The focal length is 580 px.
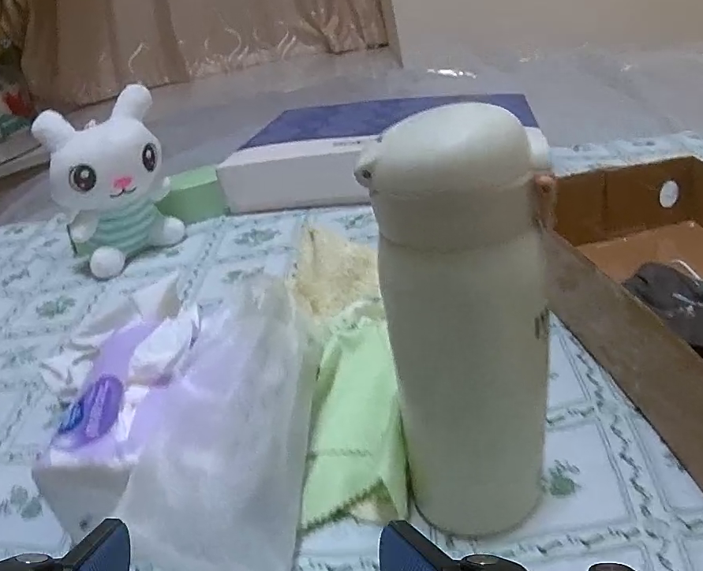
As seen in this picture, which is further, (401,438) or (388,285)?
(401,438)

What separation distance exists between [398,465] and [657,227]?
1.197ft

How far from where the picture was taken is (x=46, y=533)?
0.274 metres

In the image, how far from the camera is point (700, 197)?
1.525 feet

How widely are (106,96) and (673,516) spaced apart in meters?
2.294

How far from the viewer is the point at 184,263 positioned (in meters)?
0.561

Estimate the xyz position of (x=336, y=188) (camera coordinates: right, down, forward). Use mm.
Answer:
(-14, -101, 615)

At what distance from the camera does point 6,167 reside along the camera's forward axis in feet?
4.681

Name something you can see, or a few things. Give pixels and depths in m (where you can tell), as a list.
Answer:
- light green cloth (351, 428): 0.287 m
- upright cream bottle (469, 350): 0.210 m
- thin clear plastic bag (224, 445)

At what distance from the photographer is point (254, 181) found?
0.631 metres

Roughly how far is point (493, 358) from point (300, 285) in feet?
0.566

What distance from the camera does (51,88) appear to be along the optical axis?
202.7cm

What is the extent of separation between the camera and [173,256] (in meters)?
0.582

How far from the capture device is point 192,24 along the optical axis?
193.7 cm

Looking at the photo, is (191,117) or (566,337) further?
(191,117)

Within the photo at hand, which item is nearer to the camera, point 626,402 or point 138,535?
point 138,535

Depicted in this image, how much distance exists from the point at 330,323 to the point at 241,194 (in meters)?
0.348

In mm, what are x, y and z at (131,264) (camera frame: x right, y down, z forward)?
(-226, -26, 585)
